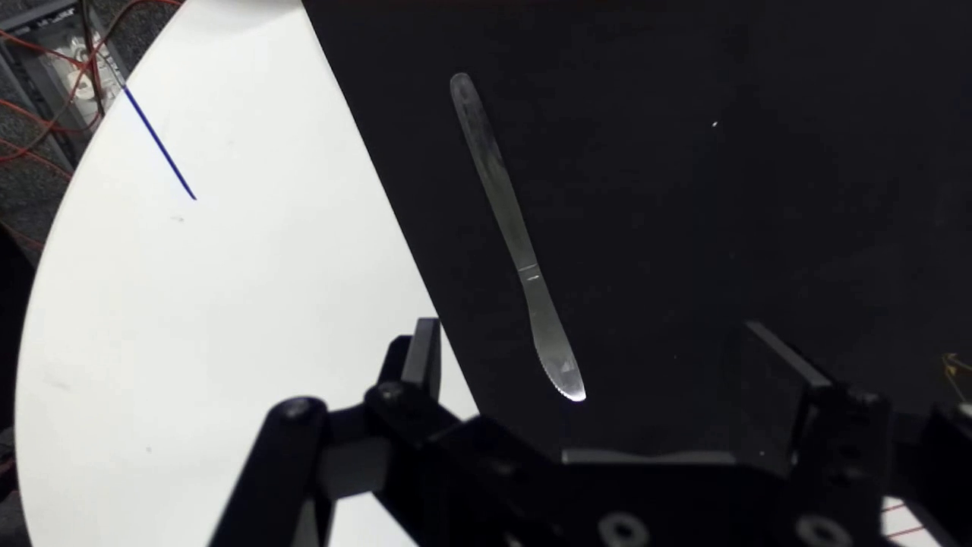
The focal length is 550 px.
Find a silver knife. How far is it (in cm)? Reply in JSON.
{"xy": [551, 344], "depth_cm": 34.2}
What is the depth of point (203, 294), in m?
0.335
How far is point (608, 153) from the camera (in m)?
0.295
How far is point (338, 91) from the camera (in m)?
0.288
